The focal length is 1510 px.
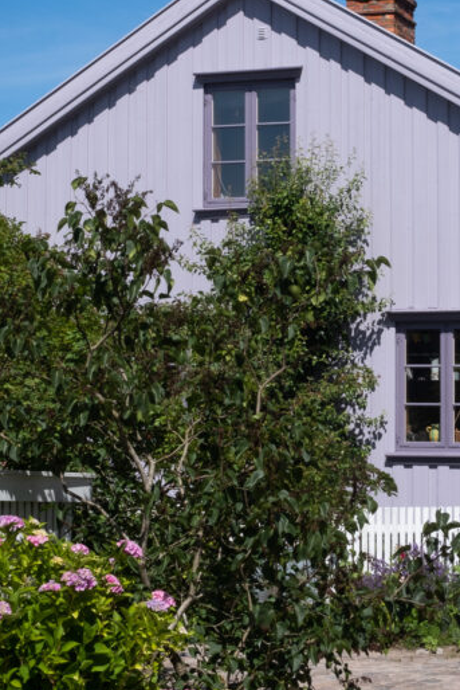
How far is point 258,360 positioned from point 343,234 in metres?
9.45

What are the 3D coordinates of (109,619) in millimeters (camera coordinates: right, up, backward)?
(-562, -1279, -7242)

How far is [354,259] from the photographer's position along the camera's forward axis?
57.0ft

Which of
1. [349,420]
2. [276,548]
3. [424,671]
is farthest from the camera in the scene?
[349,420]

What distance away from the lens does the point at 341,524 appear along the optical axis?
8231 mm

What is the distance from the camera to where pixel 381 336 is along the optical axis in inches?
701

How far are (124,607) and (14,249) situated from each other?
616cm

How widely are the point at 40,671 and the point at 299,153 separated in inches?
481

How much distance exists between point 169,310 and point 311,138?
9.65 metres

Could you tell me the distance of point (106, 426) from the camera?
8.51m

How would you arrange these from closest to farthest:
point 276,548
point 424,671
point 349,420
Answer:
1. point 276,548
2. point 424,671
3. point 349,420

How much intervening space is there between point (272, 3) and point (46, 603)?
42.5 ft

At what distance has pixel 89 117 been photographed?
19713 mm

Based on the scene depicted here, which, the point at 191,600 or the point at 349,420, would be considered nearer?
the point at 191,600

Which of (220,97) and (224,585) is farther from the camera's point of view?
(220,97)

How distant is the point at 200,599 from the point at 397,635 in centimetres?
561

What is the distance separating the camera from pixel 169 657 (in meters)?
7.83

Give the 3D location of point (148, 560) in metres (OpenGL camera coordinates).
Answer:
(-0.44, -1.15, -8.27)

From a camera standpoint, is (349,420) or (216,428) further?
(349,420)

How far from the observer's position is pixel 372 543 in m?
15.2

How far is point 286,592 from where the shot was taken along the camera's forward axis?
808 cm

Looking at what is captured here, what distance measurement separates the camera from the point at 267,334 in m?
8.54

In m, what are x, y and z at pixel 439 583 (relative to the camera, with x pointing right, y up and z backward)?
(1.16, -1.32, -8.45)
